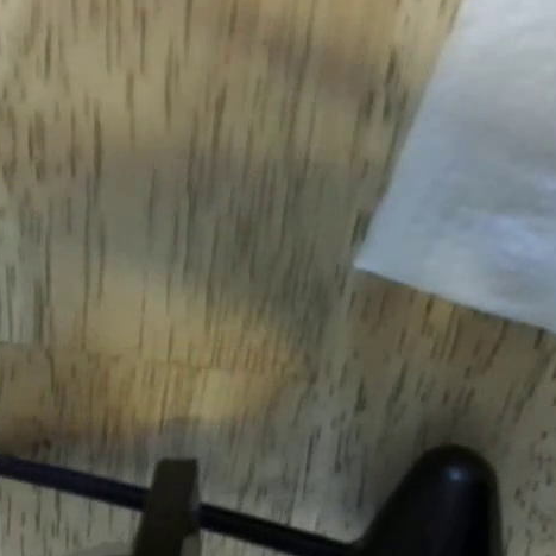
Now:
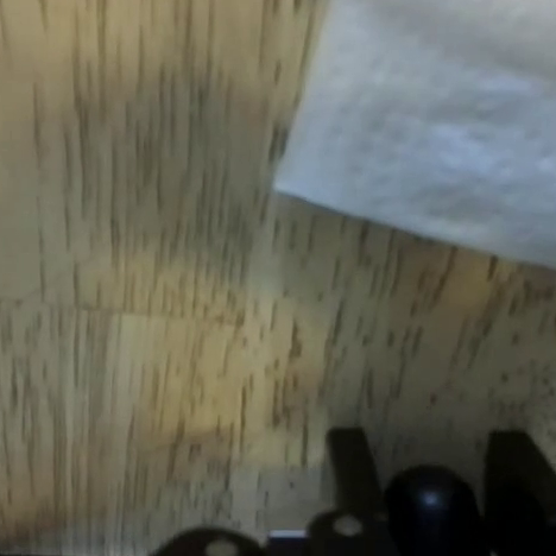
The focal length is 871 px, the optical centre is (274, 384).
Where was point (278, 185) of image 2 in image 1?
[358, 263]
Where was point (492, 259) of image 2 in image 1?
[540, 331]
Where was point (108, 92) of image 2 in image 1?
[217, 180]
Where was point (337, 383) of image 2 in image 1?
[395, 435]
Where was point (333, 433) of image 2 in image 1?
[387, 481]
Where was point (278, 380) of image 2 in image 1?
[342, 432]
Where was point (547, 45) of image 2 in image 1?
out of view
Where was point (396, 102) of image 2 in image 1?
[466, 197]
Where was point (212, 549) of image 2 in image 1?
on the gripper
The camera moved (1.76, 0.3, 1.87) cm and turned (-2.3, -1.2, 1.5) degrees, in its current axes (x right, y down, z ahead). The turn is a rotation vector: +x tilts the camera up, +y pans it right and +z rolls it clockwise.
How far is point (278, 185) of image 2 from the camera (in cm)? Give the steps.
In image 1: (358, 263)
Lens distortion: small
Without the rotation = (358, 263) rotated by (2.3, 1.2, -1.5) degrees = (373, 224)
Shift in x = 373 − 278 = 95 px
Pixels from centre = 373 − 274 = 99 px
Depth = (focal length × move right − pixels from centre × move ahead) / shift = (871 × 1.76 − 99 × 1.87) / 95 = (1532.96 − 185.13) / 95 = 1347.83 / 95 = 14.2 cm
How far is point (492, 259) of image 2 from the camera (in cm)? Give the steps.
In image 1: (540, 331)
Lens distortion: small
Without the rotation = (540, 331) rotated by (2.3, 1.2, -1.5) degrees = (559, 288)
Shift in x = 559 − 492 = 67 px
Pixels from centre = 559 − 274 = 285 px
Depth = (focal length × move right − pixels from centre × move ahead) / shift = (871 × 1.76 − 285 × 1.87) / 67 = (1532.96 − 532.95) / 67 = 1000.01 / 67 = 14.9 cm
